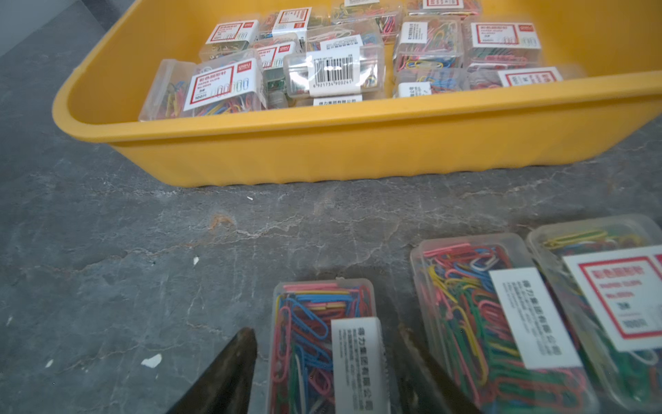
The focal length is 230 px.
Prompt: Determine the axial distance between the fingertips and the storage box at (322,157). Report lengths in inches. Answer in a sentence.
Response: To be level with the storage box at (322,157), the gripper must still advance 2.6 inches.

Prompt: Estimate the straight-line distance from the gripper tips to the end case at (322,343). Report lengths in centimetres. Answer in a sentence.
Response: Measured at the fingertips, my distance to the end case at (322,343) is 0.7 centimetres.

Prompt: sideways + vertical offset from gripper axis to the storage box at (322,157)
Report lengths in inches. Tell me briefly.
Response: Move 0.1 inches left and 2.1 inches up.

